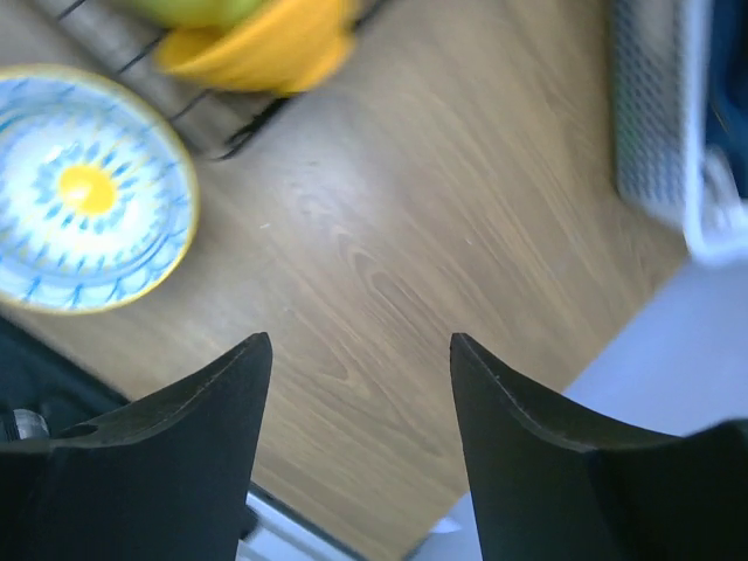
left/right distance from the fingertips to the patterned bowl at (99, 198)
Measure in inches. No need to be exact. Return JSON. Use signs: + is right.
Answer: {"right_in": -6}
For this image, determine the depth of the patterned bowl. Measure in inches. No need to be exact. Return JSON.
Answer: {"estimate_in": 11}
